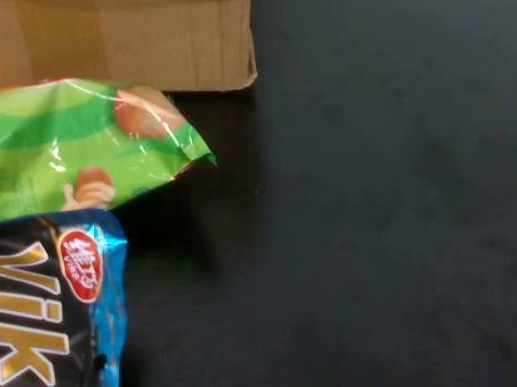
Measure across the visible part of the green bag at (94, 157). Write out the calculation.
Physical size ≈ 6.6 cm
Edges: (85, 80), (101, 207)
Size in pixels = √((101 - 85)² + (207 - 80)²) = 128 px
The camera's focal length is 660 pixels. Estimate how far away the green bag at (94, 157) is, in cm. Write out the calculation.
Distance = focal length × physical size / size in pixels = 660 × 6.6 / 128 = 34.0 cm
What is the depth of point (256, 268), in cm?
34.7
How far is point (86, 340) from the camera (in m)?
0.28
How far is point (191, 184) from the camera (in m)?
0.39
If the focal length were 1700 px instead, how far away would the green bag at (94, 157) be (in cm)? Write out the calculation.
Distance = focal length × physical size / size in pixels = 1700 × 6.6 / 128 = 87.7 cm
